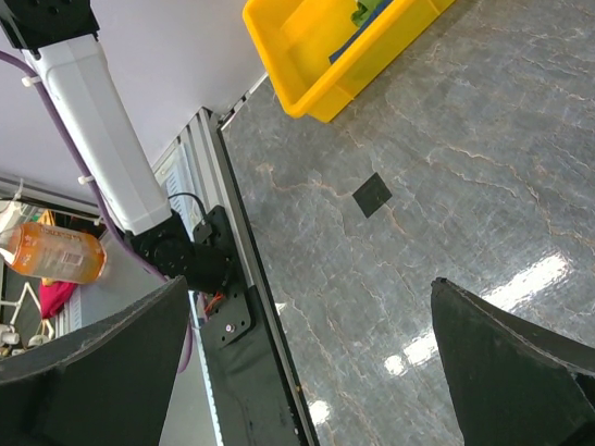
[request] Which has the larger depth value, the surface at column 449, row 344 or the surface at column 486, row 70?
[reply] The surface at column 486, row 70
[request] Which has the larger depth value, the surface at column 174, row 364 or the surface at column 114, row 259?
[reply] The surface at column 114, row 259
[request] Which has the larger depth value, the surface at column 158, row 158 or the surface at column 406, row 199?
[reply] The surface at column 158, row 158
